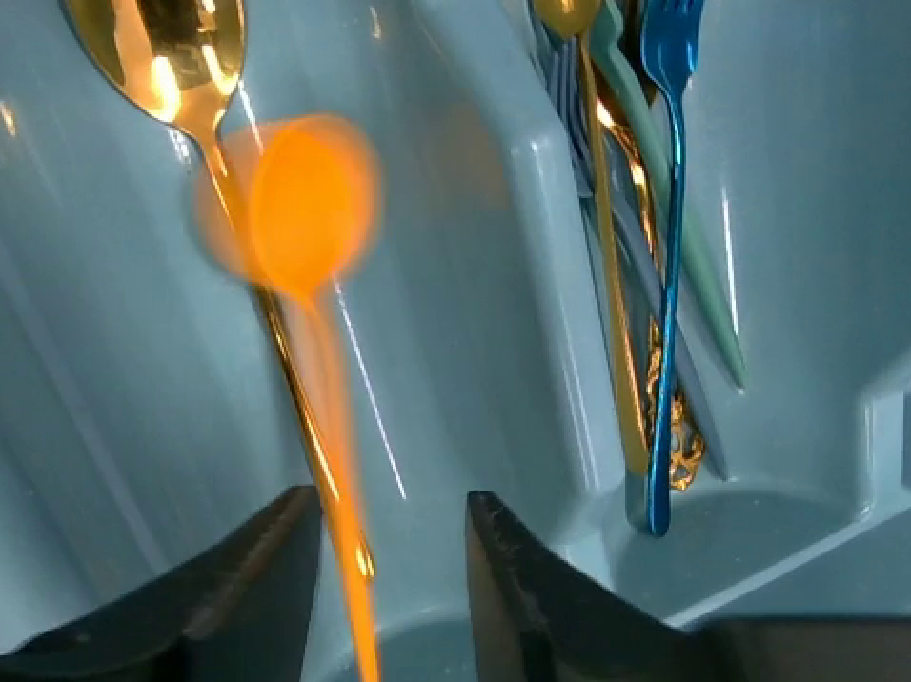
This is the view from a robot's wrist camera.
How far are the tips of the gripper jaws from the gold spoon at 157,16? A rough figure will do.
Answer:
approx. 0.13 metres
